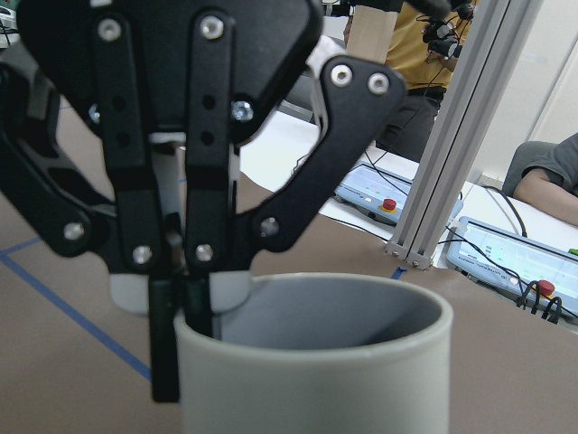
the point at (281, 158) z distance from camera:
114.9 cm.
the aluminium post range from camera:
52.9 cm.
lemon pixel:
Not in frame.
